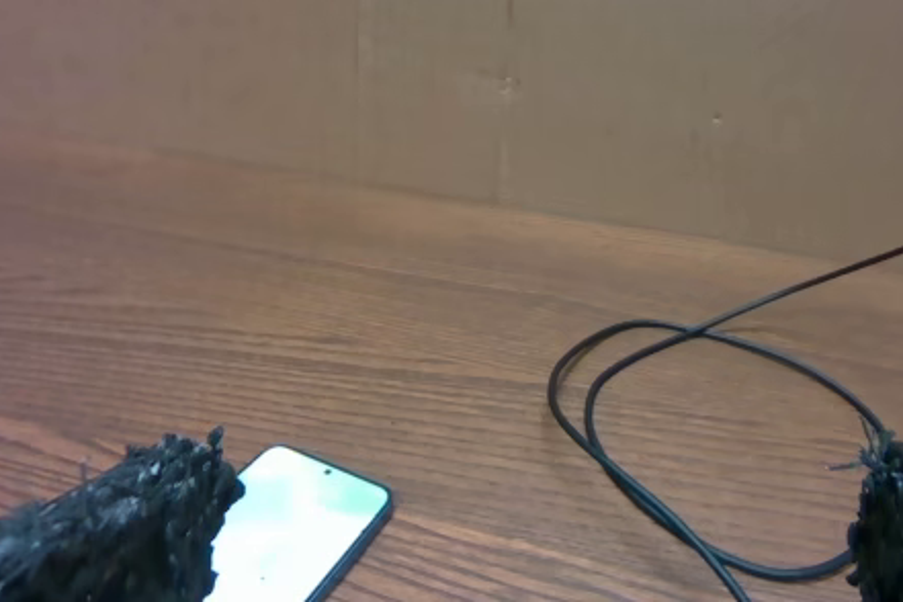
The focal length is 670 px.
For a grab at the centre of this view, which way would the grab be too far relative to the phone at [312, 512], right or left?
right
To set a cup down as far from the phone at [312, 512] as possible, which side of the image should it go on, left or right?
right
